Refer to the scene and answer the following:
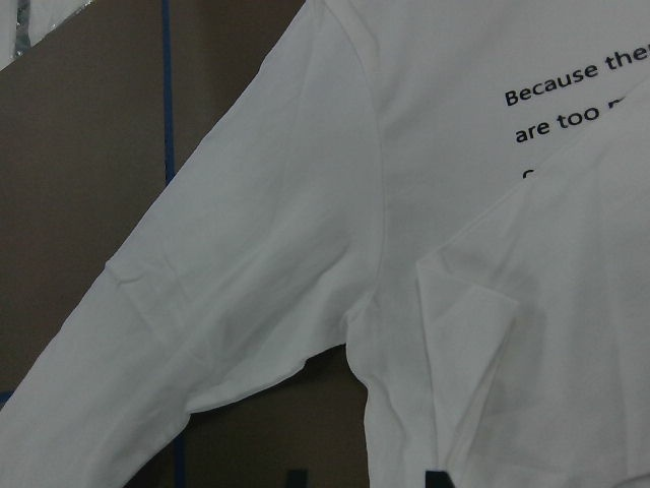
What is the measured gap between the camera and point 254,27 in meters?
0.375

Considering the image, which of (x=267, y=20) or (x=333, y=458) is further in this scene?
(x=267, y=20)

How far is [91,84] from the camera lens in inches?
18.82

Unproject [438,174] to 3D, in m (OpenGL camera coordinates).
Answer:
(0.065, 0.040, -0.273)

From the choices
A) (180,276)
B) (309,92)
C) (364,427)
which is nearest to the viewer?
(364,427)

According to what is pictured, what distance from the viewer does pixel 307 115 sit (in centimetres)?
33.0

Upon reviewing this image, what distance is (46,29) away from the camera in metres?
0.774

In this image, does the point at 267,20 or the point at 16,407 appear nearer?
the point at 267,20

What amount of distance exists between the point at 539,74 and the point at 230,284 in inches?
9.22

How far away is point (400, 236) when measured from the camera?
0.276m

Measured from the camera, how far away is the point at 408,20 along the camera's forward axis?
30.4cm

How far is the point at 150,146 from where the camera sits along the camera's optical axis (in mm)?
410

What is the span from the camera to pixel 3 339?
0.464 m

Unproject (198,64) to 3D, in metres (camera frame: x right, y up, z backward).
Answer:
(-0.109, 0.152, -0.400)

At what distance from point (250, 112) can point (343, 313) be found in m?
0.175

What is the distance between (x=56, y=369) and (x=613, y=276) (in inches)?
16.89

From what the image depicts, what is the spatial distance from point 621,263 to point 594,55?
0.362 ft

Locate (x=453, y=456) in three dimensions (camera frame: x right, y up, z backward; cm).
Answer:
(6.3, -10.7, -23.4)

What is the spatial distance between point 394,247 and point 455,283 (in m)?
0.042

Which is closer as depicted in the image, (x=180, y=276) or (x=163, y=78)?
(x=180, y=276)

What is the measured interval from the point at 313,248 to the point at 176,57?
0.238 metres

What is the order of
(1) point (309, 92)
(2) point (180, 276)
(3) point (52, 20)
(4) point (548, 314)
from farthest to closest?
(3) point (52, 20) > (2) point (180, 276) > (1) point (309, 92) > (4) point (548, 314)

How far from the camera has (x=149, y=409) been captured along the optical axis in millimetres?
348
